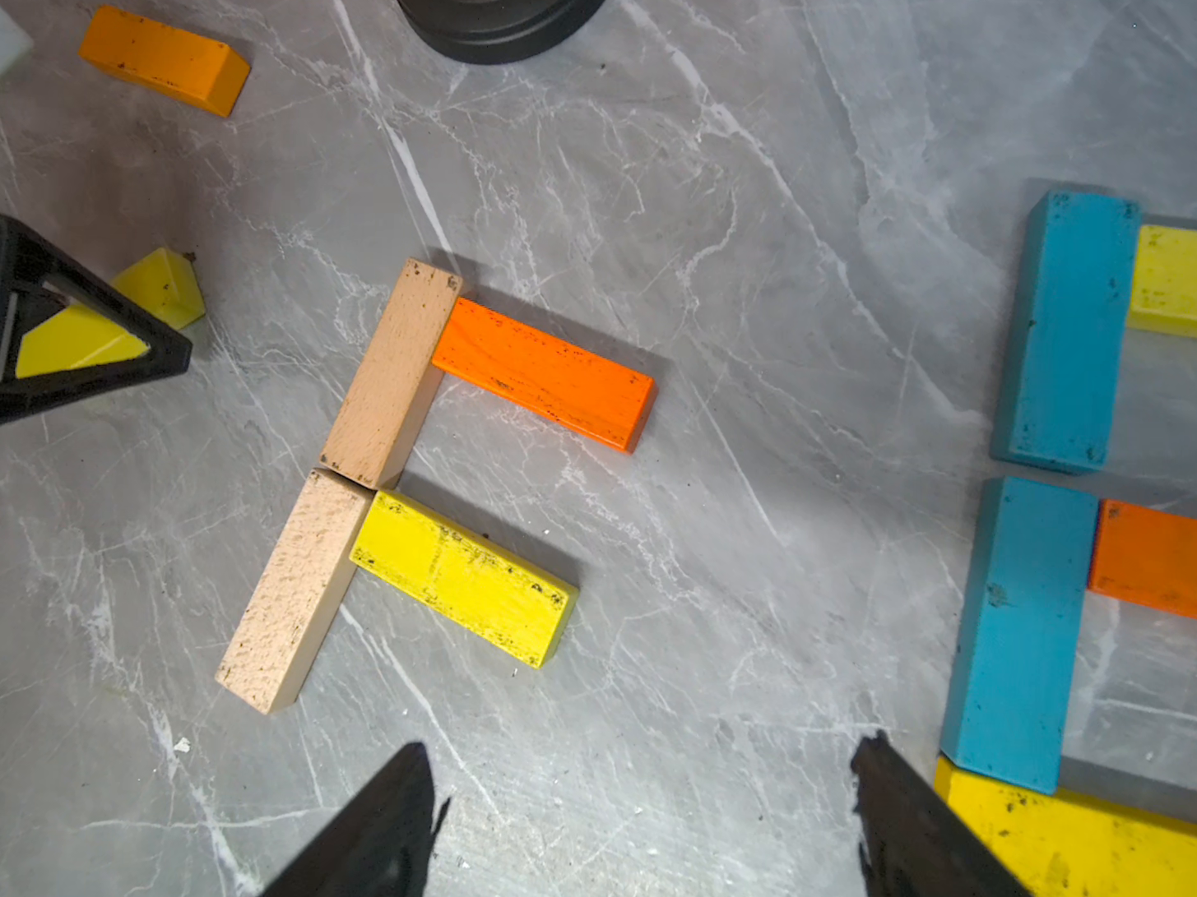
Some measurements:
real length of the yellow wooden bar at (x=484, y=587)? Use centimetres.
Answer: 9.0 centimetres.
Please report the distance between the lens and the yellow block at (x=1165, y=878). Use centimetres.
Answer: 16.5 centimetres.
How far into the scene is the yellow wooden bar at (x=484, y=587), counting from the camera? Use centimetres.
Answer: 21.2 centimetres.
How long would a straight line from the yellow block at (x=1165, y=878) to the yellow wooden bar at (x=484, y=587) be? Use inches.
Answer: 9.2 inches.
